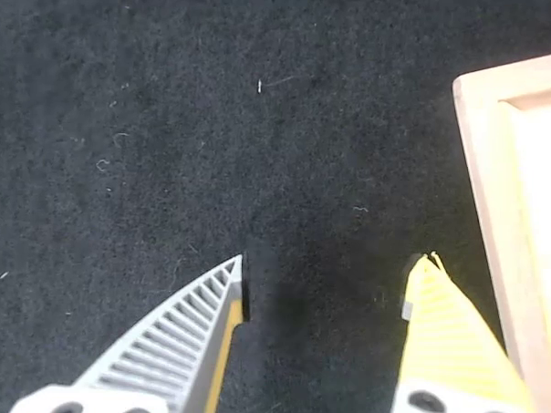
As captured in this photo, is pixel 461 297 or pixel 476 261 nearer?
pixel 461 297

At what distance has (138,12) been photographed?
147 millimetres

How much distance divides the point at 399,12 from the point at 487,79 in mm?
36

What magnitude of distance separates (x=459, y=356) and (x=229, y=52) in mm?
115

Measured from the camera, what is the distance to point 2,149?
15.3 centimetres

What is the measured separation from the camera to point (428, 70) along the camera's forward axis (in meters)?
0.14

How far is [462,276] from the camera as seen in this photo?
13.6 cm

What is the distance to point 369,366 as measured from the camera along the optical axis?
0.453ft

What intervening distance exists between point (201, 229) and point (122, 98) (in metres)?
0.06

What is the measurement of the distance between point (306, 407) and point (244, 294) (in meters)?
0.05

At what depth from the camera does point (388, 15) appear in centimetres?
13.9

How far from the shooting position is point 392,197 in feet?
0.45

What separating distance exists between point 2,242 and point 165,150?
0.232 ft

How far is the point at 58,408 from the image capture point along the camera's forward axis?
0.232 ft

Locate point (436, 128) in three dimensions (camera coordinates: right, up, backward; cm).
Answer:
(5.2, 2.6, -13.7)

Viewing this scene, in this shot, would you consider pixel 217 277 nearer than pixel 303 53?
Yes

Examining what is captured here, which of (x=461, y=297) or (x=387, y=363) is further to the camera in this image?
(x=387, y=363)

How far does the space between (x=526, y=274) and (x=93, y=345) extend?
0.481 feet

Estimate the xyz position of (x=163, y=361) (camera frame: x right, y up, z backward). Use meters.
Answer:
(-0.023, -0.032, -0.086)

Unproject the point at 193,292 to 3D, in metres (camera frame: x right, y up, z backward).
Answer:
(-0.021, -0.022, -0.108)

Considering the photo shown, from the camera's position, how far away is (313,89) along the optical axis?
0.462 ft
